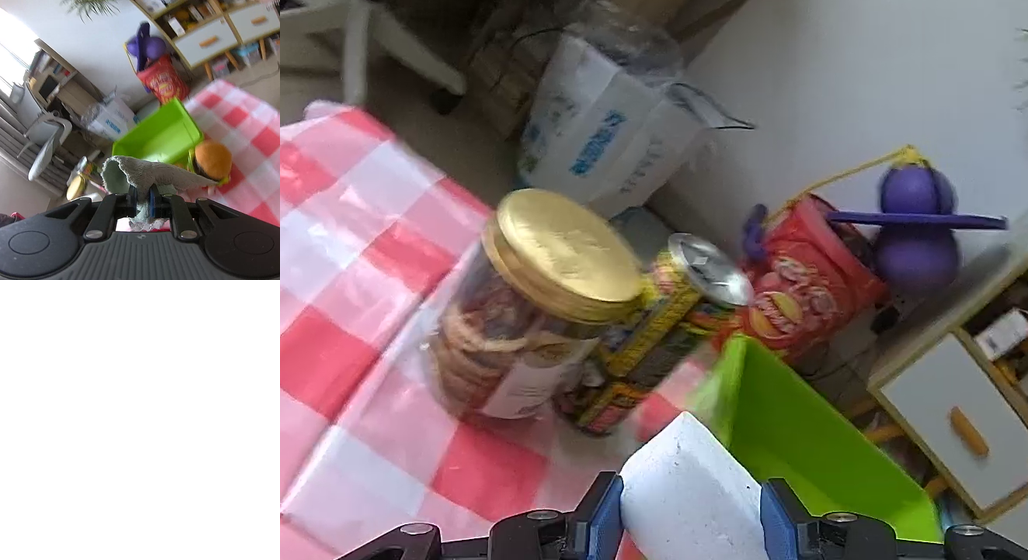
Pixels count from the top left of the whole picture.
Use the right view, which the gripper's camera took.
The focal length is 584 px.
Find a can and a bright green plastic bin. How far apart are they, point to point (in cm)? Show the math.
Can: at (667, 332), depth ≈ 30.7 cm
Bright green plastic bin: at (815, 447), depth ≈ 47.8 cm
Offset across the image ≈ 14.6 cm
Depth offset = 47.8 − 30.7 = 17.1 cm
Straight-line distance = √(offset across the image² + depth offset²) = √(14.6² + 17.1²) = 22.5 cm
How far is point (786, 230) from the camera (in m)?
1.112
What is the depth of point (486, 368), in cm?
27.7
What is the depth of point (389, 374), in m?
0.279
